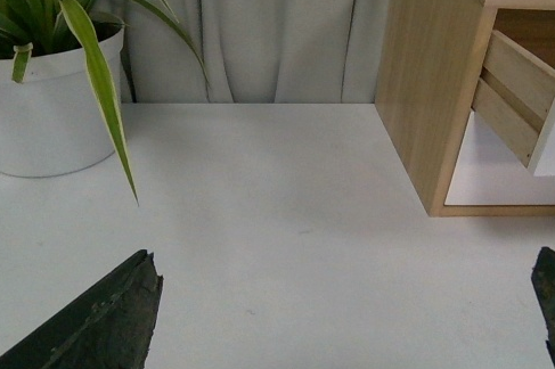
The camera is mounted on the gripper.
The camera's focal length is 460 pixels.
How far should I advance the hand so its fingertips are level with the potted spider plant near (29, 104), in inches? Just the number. 12.2
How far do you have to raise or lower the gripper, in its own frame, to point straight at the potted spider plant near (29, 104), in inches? down 3.1
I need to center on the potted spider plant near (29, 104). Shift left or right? left
